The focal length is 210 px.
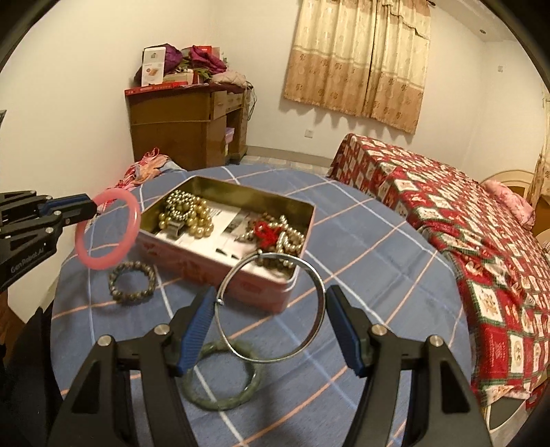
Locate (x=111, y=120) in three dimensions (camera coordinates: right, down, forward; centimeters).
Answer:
(-92.8, -67.3, 84.5)

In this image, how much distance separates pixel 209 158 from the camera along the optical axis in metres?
1.212

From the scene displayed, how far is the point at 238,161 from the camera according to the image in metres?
2.054

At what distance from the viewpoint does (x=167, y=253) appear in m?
0.206

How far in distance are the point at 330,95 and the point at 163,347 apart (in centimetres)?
229.2

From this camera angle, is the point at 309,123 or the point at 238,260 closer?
the point at 238,260

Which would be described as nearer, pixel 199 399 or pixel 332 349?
pixel 199 399

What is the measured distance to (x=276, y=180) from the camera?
16.56 inches

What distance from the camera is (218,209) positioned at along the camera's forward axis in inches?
12.99

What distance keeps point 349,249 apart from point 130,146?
1.469 m

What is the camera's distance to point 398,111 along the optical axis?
165.6 centimetres

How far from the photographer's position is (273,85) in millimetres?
1786

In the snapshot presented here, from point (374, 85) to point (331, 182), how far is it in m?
2.014

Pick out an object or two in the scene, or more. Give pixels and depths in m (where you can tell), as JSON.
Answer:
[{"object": "green bangle", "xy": [220, 402]}, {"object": "tin", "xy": [268, 292], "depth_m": 0.186}, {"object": "silver bangle", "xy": [320, 285]}]

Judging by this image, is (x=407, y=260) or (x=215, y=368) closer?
(x=215, y=368)

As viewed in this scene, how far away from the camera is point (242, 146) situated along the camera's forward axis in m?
2.054

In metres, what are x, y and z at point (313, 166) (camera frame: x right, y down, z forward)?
(0.503, -0.756, 2.239)

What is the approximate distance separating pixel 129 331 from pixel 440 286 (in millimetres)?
399
